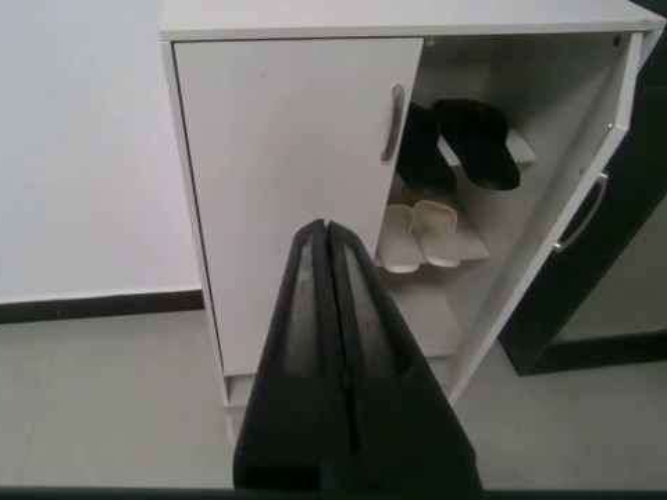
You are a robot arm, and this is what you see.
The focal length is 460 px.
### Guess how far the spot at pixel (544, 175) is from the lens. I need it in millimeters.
700 millimeters

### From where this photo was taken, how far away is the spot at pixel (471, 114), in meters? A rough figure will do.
0.74 meters

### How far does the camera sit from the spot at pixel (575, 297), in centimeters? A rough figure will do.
90 centimeters

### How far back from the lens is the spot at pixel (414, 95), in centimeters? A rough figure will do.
83 centimeters

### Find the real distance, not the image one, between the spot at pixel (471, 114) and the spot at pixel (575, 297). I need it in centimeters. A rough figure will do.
42 centimeters

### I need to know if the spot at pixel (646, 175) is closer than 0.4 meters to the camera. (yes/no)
No

